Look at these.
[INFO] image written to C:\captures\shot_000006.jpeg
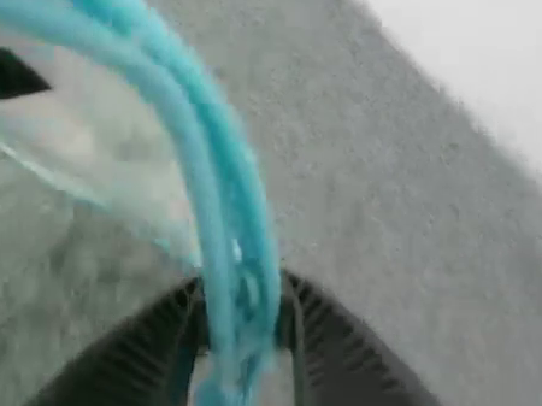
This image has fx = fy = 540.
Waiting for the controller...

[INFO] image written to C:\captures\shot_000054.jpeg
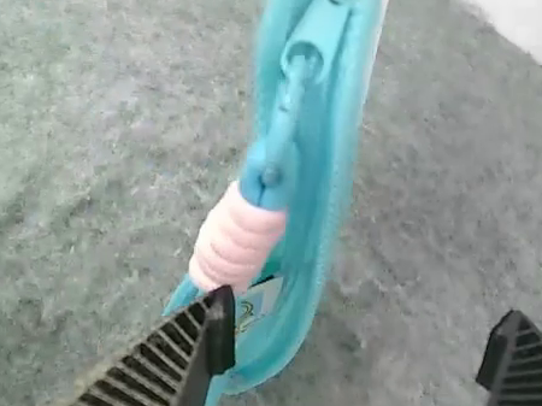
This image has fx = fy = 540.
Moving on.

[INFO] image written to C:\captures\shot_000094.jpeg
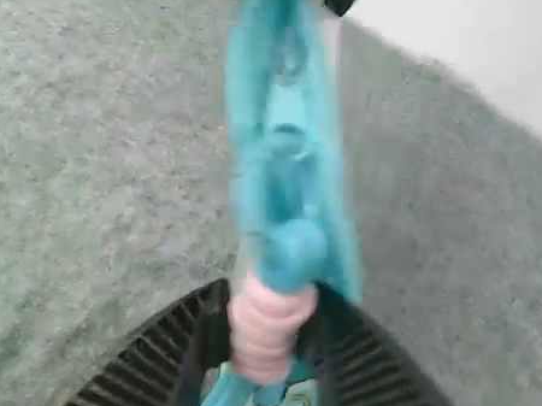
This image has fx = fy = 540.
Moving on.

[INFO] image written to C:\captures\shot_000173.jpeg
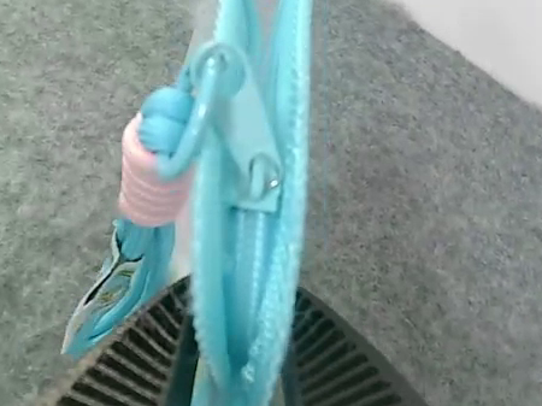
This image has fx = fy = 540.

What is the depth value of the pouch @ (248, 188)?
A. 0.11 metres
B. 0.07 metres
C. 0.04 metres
A
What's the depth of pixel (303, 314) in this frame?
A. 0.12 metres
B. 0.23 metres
A
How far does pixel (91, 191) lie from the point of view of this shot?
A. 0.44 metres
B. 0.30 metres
B
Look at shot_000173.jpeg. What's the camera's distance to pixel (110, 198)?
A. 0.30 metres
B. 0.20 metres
A
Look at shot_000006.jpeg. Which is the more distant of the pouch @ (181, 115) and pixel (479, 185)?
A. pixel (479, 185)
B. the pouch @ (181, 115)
A
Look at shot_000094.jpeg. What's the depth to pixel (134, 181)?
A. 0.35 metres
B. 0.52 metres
A
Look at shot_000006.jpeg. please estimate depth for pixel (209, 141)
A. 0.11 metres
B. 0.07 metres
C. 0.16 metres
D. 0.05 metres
A
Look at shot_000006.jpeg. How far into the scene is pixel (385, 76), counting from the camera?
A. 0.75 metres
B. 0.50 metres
B
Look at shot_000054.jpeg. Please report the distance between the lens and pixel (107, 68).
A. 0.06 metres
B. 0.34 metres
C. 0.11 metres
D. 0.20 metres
B
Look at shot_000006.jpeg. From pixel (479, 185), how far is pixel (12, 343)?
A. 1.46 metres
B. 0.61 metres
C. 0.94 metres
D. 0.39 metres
D
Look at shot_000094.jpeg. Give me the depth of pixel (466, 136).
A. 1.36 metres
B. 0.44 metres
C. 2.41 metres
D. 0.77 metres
B
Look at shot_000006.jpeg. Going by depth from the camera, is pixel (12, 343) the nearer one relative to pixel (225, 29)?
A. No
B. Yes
B
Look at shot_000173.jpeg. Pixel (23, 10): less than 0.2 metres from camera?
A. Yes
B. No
B
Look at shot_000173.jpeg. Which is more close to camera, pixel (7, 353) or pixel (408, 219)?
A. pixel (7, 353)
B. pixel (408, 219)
A
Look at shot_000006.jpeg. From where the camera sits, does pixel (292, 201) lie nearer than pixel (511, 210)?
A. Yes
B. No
A
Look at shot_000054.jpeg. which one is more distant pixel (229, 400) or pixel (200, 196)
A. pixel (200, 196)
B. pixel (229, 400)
A
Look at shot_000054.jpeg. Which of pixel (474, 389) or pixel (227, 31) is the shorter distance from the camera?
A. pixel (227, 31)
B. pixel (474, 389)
B
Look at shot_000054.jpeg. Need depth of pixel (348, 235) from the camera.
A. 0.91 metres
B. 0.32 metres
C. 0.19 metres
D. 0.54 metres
B
